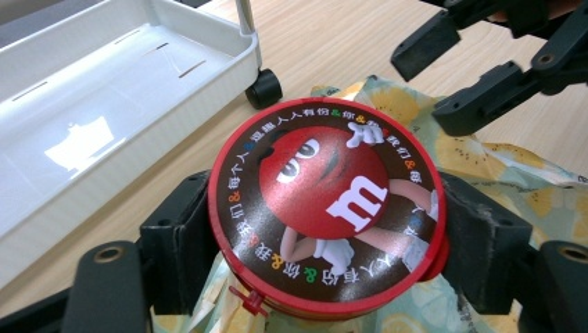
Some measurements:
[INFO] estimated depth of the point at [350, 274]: 7.1 cm
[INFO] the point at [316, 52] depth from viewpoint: 38.1 cm
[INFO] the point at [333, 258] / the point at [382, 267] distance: 1.2 cm
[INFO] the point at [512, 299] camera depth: 6.8 cm
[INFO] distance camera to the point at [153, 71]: 31.6 cm
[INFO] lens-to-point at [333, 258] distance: 7.2 cm
